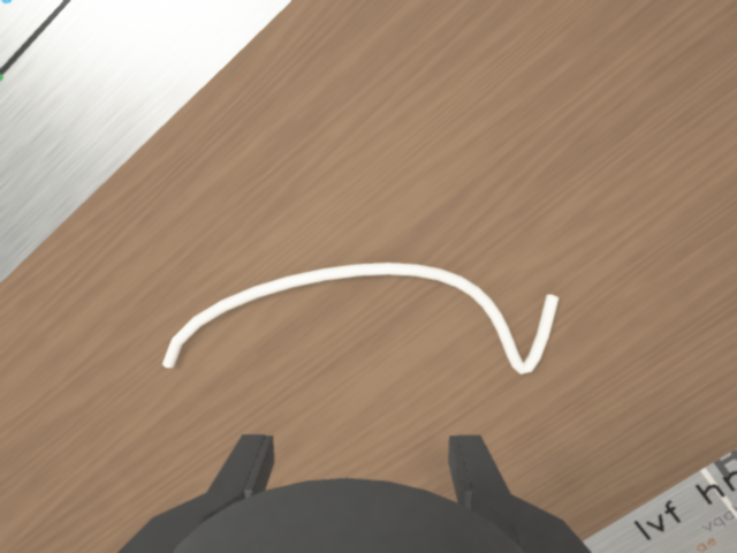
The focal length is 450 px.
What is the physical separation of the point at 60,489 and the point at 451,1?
0.339m

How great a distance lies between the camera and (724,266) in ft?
0.743

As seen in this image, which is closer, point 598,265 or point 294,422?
point 598,265

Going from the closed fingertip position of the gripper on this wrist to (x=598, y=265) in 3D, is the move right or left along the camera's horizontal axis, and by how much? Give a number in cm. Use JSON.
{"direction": "right", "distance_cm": 11.8}

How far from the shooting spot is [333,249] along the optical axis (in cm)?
23.1

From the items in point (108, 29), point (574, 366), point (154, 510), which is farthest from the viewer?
point (154, 510)

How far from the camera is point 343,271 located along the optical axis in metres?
0.227

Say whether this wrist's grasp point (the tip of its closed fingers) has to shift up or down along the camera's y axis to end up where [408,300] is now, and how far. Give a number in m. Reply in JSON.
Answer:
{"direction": "up", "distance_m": 0.041}

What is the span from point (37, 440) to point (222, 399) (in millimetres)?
114

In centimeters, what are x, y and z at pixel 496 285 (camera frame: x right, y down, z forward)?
(6.6, 0.4, 23.2)

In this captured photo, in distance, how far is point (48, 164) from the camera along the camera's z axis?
8.89 inches

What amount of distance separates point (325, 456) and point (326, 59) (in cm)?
20.9

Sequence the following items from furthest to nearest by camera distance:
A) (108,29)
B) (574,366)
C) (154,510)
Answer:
(154,510) → (574,366) → (108,29)

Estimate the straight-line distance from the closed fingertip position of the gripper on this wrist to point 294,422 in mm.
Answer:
125

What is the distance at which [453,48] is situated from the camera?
207 mm

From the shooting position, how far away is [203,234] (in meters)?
0.231

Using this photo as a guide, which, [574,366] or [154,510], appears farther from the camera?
[154,510]

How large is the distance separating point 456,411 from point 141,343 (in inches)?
6.93

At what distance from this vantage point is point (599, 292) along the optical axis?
23.1 centimetres

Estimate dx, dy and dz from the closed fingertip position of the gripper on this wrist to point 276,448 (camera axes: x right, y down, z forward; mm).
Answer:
(-50, 45, 120)

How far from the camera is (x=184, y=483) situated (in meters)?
0.267

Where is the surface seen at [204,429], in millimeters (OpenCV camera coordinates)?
(-93, 87, 258)

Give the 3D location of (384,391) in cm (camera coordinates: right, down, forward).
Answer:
(0.9, 6.3, 24.8)

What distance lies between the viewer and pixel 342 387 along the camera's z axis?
249 mm

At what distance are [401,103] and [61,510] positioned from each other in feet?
1.003

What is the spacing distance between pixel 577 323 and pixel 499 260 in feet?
0.176
